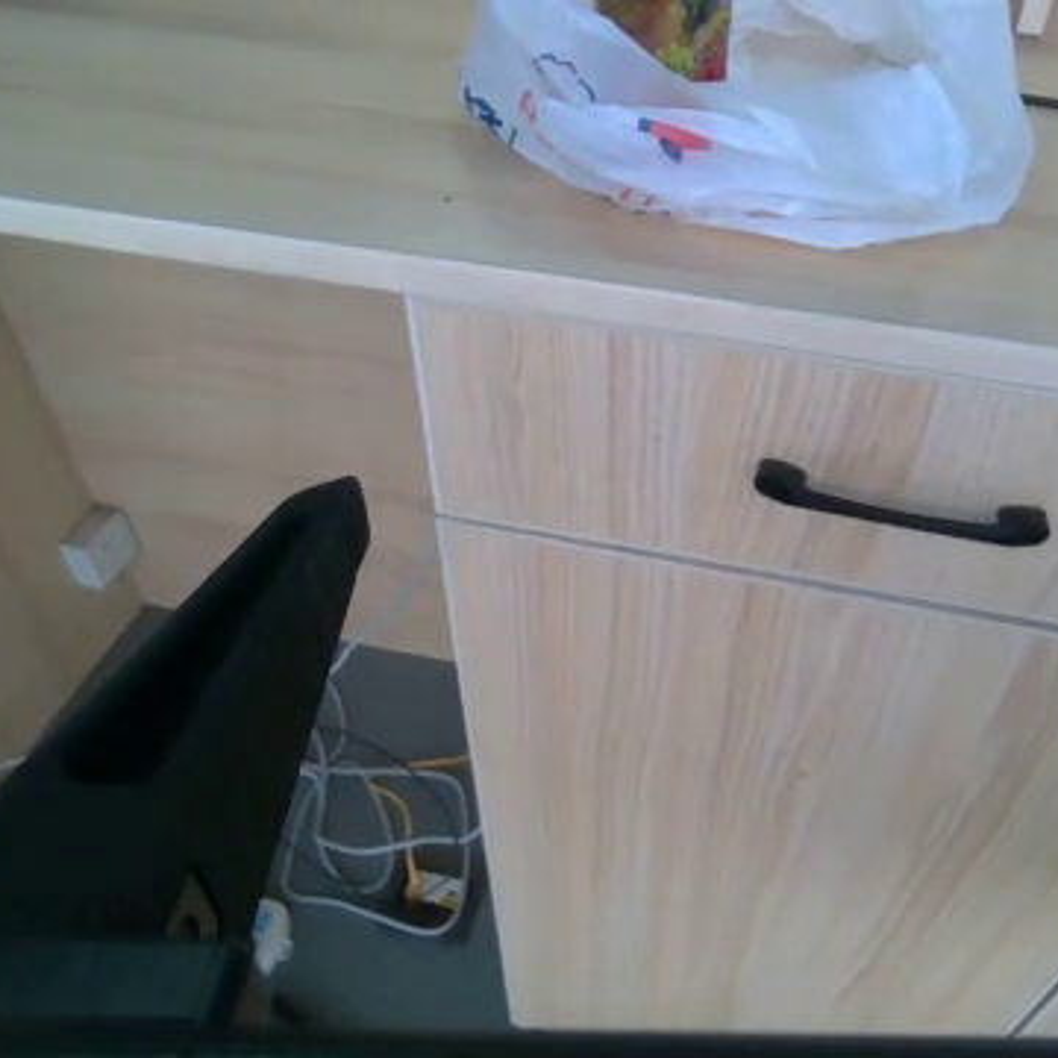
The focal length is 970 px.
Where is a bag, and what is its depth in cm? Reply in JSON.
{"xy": [856, 145], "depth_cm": 34.5}
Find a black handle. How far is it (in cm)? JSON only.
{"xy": [1018, 530], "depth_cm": 41.9}
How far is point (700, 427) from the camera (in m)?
0.429
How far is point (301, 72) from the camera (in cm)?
53.4
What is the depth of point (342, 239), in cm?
40.4
